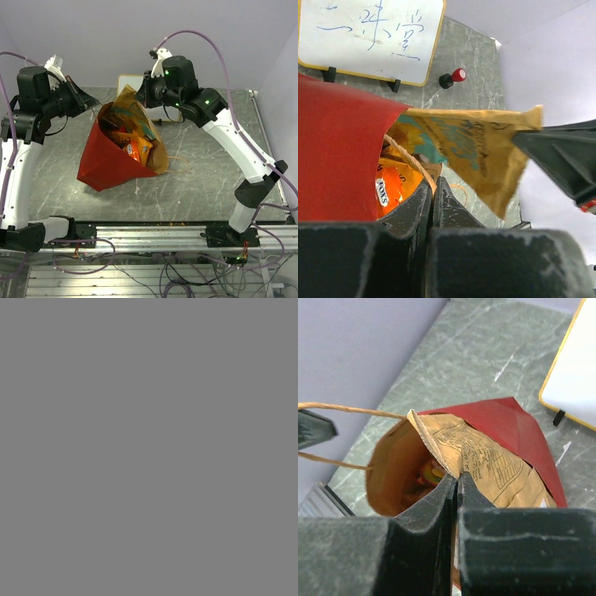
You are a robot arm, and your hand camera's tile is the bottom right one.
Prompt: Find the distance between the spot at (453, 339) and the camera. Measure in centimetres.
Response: 67.4

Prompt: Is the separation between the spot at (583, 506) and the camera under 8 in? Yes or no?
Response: no

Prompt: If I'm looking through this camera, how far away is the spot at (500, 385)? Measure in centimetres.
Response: 57.6

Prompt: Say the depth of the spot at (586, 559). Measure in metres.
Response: 0.029

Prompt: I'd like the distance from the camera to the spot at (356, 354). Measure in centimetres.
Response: 64.1

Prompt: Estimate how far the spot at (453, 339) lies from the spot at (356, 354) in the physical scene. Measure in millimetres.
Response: 258

